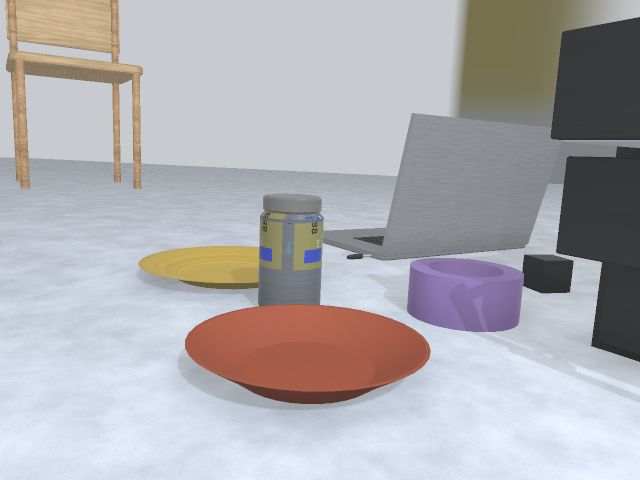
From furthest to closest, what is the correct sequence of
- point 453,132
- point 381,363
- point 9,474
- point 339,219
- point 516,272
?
point 339,219
point 453,132
point 516,272
point 381,363
point 9,474

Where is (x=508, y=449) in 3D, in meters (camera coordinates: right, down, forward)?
(0.103, 0.115, 0.286)

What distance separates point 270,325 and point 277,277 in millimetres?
69

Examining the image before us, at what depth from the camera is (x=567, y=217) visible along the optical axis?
0.377 meters

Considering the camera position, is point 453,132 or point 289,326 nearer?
point 289,326

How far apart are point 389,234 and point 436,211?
3.64 inches

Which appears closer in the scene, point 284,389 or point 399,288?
point 284,389

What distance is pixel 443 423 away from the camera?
31.2 centimetres

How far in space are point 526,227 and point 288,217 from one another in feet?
2.051

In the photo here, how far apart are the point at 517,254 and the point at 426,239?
192mm

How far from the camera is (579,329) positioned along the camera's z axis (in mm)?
503

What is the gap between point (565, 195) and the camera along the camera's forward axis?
1.237 ft

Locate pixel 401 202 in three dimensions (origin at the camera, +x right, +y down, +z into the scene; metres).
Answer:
(0.121, -0.055, 0.771)

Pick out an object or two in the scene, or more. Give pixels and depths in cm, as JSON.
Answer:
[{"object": "plate", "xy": [307, 351], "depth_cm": 40.6}]

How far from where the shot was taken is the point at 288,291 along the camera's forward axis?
0.494 meters

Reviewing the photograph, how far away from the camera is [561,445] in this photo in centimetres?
29.3

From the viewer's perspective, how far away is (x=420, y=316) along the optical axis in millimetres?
509

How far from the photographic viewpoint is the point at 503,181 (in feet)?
2.866
